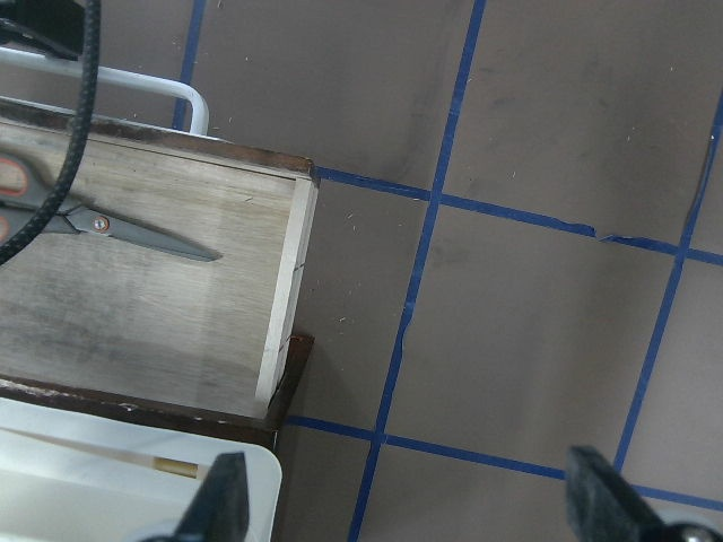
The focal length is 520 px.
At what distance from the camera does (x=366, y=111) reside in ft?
1.558

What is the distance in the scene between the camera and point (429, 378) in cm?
50.5

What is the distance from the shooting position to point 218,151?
0.300 meters

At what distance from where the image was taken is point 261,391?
0.325m

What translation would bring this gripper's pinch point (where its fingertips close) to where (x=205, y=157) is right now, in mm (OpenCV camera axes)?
(-103, -124, 142)

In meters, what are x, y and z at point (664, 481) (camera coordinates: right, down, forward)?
(0.300, 0.208, 0.519)

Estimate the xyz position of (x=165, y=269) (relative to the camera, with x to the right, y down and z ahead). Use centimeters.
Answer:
(-13.9, -0.3, 36.9)

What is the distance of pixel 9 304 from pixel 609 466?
392 millimetres

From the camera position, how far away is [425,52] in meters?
0.469

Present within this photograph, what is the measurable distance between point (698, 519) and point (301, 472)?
0.401 m

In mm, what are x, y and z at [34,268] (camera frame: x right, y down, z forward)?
(-231, -3, 368)

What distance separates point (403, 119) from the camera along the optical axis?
0.476m

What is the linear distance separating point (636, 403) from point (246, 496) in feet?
1.554

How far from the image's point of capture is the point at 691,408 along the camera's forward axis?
1.672 ft

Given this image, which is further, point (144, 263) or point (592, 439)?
point (592, 439)

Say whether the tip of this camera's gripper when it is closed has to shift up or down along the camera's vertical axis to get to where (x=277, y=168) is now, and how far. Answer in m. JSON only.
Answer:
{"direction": "up", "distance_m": 0.117}

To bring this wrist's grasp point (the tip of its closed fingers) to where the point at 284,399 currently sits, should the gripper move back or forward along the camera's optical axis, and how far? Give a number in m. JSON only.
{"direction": "forward", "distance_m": 0.178}

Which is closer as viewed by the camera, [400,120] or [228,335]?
[228,335]

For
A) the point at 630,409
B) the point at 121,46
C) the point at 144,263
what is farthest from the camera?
the point at 630,409

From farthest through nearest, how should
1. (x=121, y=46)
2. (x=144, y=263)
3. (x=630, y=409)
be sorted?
(x=630, y=409) > (x=121, y=46) > (x=144, y=263)

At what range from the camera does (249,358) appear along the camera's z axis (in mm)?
373

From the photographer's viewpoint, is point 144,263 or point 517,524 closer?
point 144,263

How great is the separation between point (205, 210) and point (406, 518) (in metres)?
0.362

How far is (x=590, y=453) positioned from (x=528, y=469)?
0.419 m

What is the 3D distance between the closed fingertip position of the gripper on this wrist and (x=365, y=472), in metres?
0.383

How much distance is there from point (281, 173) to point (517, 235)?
26.5cm

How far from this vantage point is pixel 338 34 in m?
0.467
